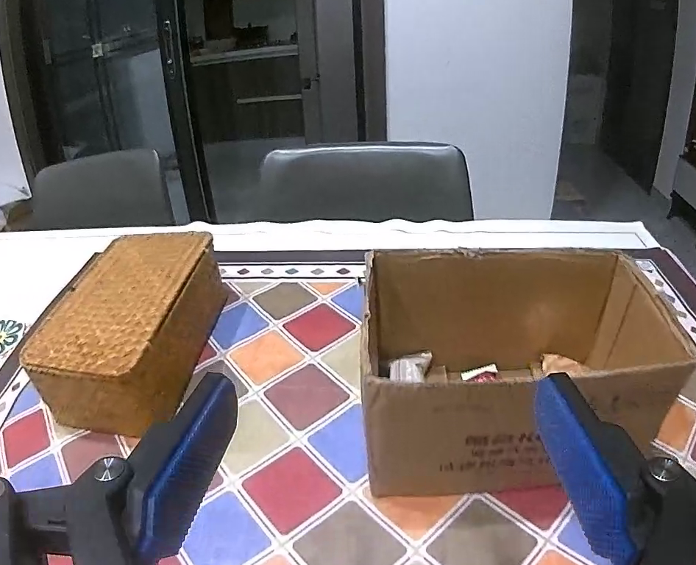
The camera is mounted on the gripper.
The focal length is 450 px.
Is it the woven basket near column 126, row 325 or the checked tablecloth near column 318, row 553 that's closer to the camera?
Pretty sure it's the checked tablecloth.
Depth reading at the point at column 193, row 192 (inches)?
It's 66.7 inches away.
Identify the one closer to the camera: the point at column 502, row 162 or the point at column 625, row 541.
Closer: the point at column 625, row 541
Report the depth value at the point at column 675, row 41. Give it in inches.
Approximately 73.1 inches.
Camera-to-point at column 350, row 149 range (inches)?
I'd say 30.1 inches.
